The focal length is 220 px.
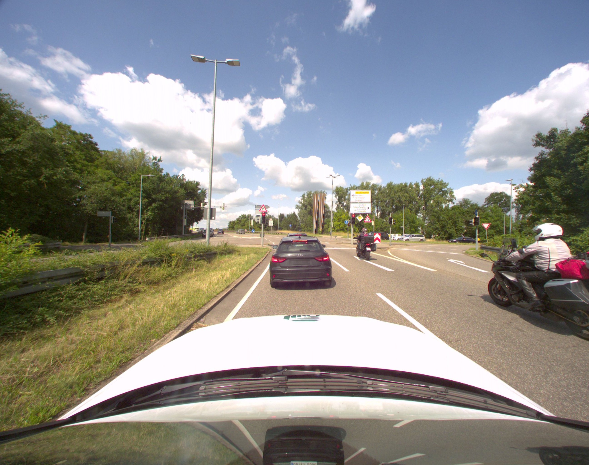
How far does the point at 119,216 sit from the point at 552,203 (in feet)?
142

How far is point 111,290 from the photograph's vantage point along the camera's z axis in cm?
420

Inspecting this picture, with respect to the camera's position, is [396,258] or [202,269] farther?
[396,258]

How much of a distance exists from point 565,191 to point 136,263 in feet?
89.9

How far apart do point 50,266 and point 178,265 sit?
322cm

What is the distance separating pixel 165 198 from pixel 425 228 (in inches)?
3169

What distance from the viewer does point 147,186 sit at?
96.4 ft

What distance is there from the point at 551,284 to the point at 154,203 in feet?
125

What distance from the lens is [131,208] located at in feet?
123

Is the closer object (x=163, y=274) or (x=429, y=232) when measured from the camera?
(x=163, y=274)

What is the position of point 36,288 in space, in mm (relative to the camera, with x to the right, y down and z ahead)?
(-4064, 873, 3416)

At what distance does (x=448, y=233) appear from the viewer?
75.0 metres

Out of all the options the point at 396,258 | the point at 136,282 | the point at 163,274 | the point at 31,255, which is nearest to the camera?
the point at 31,255

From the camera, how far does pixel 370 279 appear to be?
270 inches

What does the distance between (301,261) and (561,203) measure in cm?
2426

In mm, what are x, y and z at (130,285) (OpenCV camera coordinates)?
(-3587, 1145, 4701)

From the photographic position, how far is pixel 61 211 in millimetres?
21355

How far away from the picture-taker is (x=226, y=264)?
30.5ft

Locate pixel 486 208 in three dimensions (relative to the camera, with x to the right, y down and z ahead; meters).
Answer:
(64.83, -7.79, 75.98)

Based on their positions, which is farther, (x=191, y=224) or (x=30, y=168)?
(x=191, y=224)

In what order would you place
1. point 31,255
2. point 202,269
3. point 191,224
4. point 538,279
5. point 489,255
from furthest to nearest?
point 191,224
point 202,269
point 489,255
point 538,279
point 31,255

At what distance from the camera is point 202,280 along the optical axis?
6.22 meters

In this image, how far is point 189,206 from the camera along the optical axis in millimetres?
38406
